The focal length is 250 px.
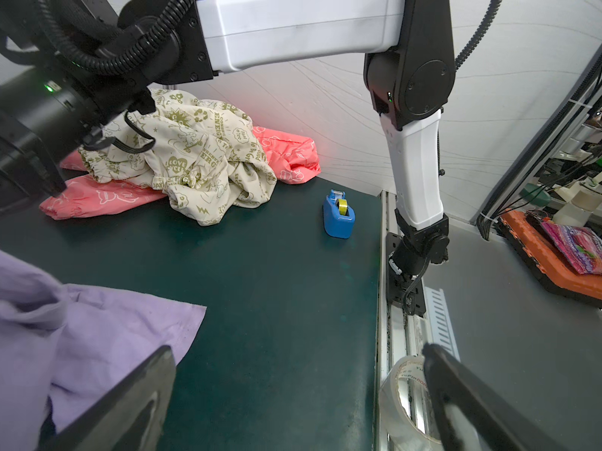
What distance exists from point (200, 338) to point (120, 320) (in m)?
0.105

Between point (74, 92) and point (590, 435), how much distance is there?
2.422ft

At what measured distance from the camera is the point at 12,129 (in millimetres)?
150

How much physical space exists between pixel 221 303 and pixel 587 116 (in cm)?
90.6

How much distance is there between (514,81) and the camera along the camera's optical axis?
604 millimetres

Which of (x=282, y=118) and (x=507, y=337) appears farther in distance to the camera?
(x=282, y=118)

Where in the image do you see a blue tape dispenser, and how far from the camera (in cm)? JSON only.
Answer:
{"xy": [339, 214], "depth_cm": 57.5}

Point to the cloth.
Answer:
(20, 332)

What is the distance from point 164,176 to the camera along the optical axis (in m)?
0.475

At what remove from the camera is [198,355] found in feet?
1.099

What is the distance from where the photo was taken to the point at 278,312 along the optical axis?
41.2 centimetres

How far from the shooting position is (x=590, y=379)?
461 mm

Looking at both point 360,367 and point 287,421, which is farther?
point 360,367

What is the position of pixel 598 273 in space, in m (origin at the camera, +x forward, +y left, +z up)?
(0.593, -0.693, -0.103)

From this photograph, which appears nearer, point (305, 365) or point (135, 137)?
point (305, 365)

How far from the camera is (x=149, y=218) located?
0.489 meters

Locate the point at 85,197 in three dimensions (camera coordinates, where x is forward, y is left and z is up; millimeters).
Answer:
(430, 369, 46)

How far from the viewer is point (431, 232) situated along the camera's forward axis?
44.8 cm

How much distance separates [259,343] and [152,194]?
13.65 inches
